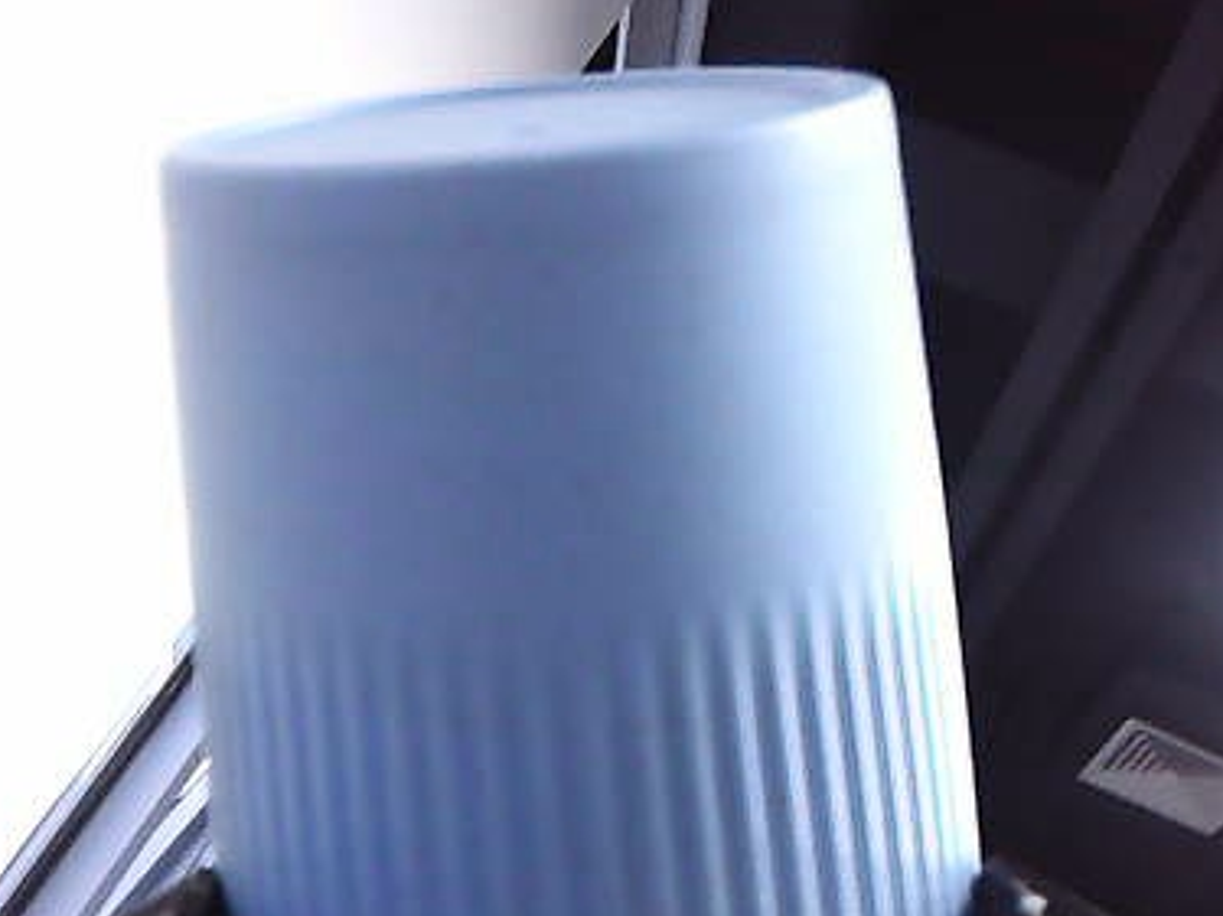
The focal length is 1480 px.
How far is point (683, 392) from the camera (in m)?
0.10
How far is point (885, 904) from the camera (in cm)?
11.3
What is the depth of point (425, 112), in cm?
11.8
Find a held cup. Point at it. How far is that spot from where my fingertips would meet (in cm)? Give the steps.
Where the fingertips would meet: pixel (600, 913), depth ≈ 13.3 cm
Held cup: pixel (562, 581), depth ≈ 9.9 cm
Ahead = object depth − fingertip depth = 9.9 − 13.3 = -3.4 cm
Right of the fingertips ≈ -0.3 cm
Down from the fingertips ≈ -2.9 cm
Total distance = √(ahead² + right² + down²) = √((-3.4)² + (-0.3)² + (-2.9)²) = 4.5 cm
